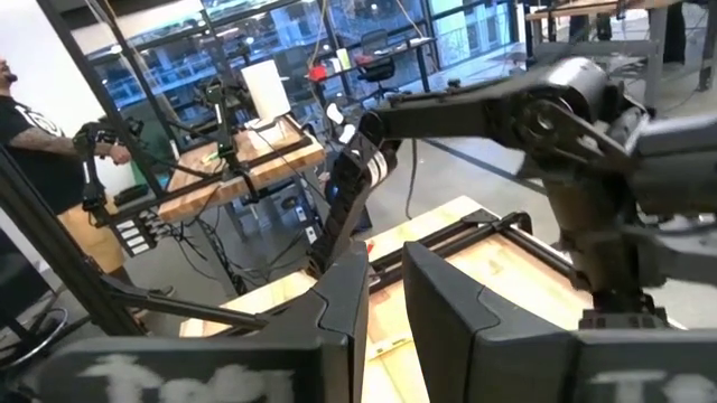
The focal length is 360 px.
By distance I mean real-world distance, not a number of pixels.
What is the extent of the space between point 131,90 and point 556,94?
411.6cm

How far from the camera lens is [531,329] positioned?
2.37 inches

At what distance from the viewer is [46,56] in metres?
3.327

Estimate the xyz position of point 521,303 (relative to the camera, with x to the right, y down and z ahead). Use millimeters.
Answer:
(282, 180, 621)

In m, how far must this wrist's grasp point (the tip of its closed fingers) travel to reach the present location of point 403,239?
0.764

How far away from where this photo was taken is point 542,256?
0.688 meters

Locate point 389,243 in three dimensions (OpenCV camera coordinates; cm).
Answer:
(7.7, 10.7, 86.9)

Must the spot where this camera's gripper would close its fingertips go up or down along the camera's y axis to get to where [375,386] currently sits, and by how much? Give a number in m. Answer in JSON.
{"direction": "down", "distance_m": 0.274}

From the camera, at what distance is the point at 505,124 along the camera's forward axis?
0.944 feet

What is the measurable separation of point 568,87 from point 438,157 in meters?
3.178

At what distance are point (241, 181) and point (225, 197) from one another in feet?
0.321

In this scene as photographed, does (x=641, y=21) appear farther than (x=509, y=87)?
Yes

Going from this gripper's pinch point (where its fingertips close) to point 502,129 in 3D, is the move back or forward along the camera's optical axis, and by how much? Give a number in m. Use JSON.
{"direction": "forward", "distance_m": 0.183}

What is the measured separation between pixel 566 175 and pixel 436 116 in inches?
4.93

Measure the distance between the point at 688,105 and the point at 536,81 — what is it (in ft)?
11.821

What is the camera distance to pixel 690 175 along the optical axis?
0.228 m

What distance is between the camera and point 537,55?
3.479m

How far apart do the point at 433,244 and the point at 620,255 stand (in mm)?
528

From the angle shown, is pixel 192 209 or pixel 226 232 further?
pixel 226 232

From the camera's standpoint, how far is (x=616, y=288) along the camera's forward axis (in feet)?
0.992

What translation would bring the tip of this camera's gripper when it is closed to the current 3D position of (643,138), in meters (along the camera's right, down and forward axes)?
(0.187, -0.060, 0.139)

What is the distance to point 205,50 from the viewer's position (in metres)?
4.239

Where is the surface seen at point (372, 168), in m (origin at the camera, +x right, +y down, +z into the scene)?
(0.019, -0.037, 0.453)

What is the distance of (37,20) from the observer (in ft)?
10.599

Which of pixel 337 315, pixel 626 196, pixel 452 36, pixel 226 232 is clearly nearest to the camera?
pixel 337 315

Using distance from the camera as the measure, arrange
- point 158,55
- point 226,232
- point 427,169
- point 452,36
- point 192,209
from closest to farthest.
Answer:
point 192,209, point 226,232, point 427,169, point 158,55, point 452,36

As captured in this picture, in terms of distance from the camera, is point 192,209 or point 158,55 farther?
point 158,55
